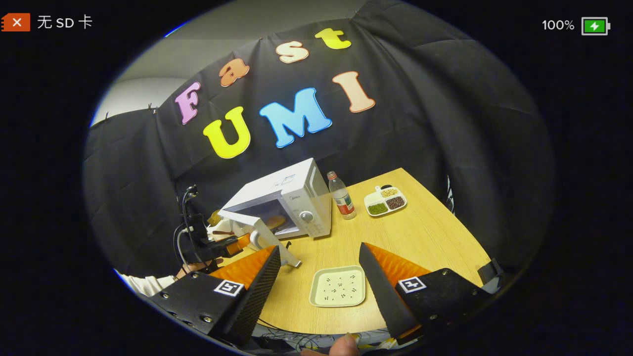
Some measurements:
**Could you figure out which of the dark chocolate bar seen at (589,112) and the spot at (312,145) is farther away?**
No dark chocolate bar in view.

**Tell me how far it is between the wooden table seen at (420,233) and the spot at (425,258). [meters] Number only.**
0.101

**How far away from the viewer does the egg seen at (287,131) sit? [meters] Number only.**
No egg visible.

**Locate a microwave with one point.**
(284,204)

